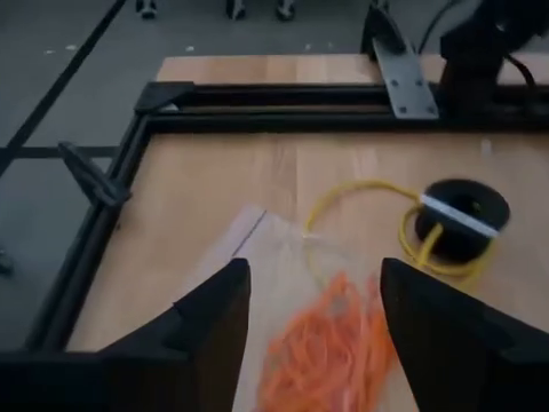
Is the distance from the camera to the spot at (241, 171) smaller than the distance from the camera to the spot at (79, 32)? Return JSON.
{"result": true}
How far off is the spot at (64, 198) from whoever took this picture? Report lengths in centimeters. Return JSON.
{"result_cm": 143.3}
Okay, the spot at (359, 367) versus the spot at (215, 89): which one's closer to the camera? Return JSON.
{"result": "spot at (359, 367)"}
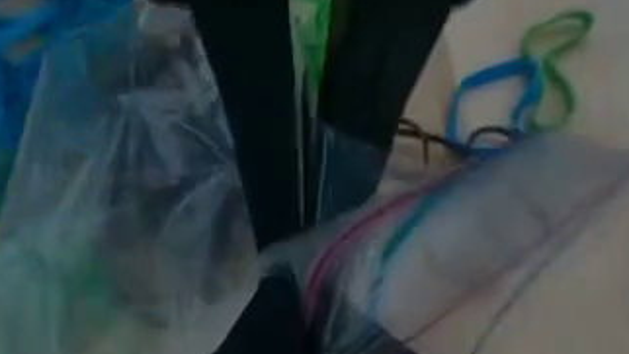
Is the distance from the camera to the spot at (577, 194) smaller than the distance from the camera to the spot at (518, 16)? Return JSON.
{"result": true}
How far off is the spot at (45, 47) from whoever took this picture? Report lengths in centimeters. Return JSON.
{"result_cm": 23.8}
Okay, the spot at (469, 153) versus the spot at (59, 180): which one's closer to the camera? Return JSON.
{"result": "spot at (59, 180)"}
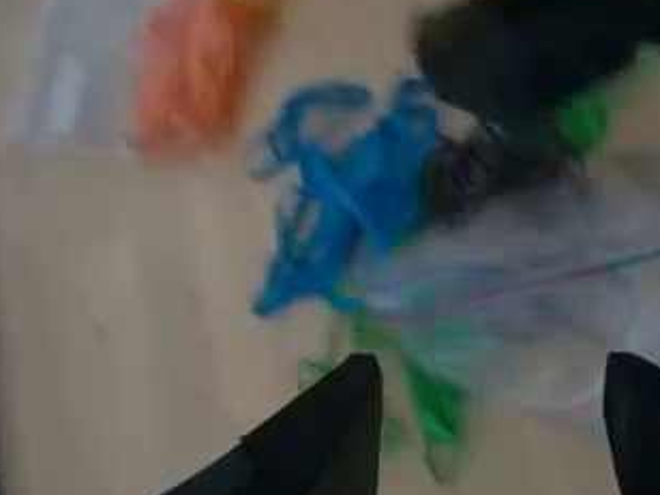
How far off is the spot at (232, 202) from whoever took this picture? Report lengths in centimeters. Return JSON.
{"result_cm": 43.5}
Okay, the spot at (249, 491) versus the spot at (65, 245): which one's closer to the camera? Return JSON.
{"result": "spot at (249, 491)"}
